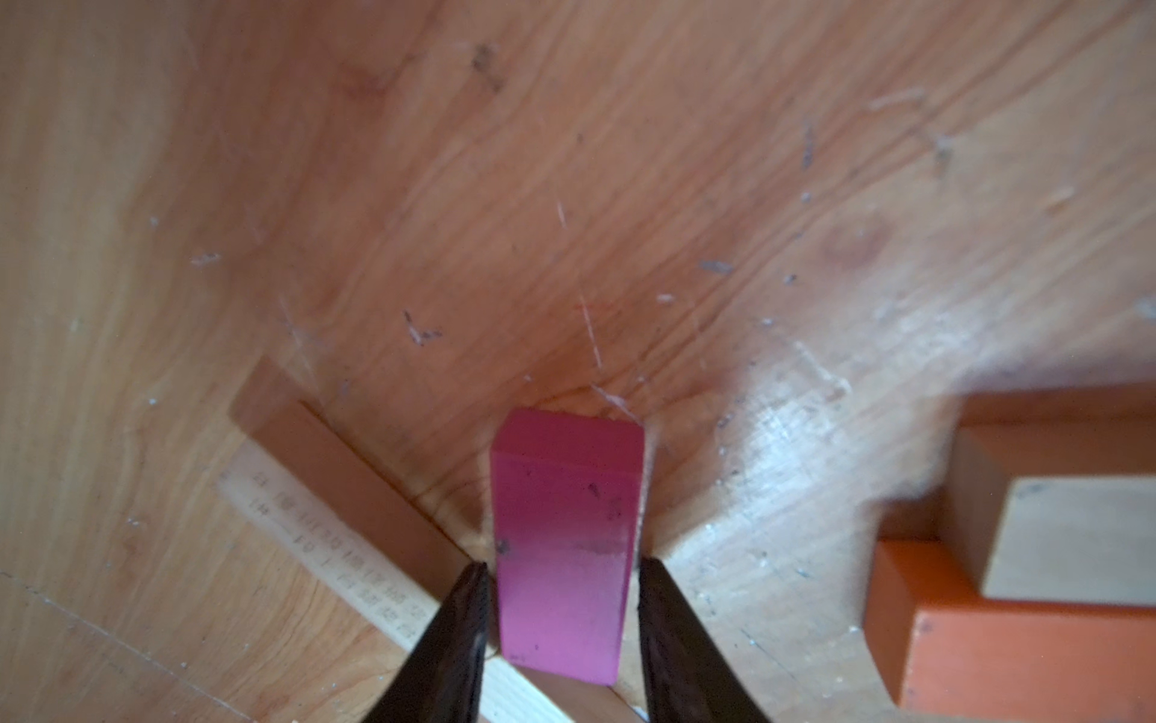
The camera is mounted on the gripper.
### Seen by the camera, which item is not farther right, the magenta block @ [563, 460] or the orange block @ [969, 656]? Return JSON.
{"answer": "the magenta block"}

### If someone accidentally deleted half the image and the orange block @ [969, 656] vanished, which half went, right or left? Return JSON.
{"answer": "right"}

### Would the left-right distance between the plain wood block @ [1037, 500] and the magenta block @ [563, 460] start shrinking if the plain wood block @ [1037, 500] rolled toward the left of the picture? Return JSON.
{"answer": "yes"}

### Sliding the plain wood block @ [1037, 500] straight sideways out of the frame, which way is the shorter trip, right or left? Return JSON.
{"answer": "right"}

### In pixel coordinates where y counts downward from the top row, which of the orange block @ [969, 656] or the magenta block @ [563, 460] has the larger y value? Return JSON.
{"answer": "the orange block"}

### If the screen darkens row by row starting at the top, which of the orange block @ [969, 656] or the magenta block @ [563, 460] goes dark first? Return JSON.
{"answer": "the magenta block"}

